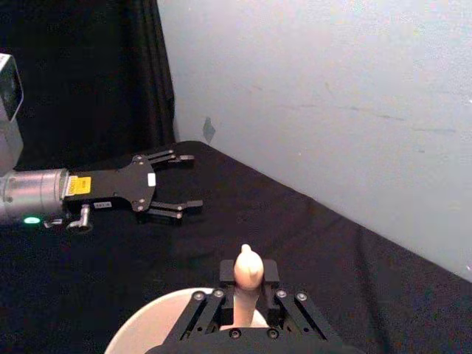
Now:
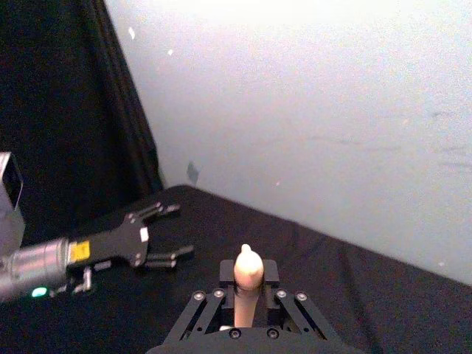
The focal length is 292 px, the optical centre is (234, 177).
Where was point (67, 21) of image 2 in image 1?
out of view
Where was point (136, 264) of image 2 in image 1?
[139, 209]
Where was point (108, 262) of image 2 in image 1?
[109, 202]
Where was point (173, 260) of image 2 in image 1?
[180, 212]
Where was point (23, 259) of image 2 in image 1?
[17, 183]
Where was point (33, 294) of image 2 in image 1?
[25, 222]
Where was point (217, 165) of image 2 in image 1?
[236, 124]
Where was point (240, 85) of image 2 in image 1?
[278, 37]
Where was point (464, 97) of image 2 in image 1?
out of view
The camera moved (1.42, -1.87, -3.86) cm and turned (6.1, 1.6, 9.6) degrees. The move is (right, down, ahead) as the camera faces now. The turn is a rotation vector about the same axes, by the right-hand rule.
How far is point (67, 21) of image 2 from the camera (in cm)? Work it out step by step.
In image 1: out of view, so can't triangulate
Depth by eye ≈ 82.0 cm
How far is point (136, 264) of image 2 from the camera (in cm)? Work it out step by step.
In image 1: (139, 209)
Lens distortion: small
Without the rotation = (139, 209) rotated by (-6.1, -1.6, -9.6) degrees = (137, 258)
Shift in y = 258 − 264 = -6 px, too small to triangulate
Depth by eye ≈ 33.7 cm
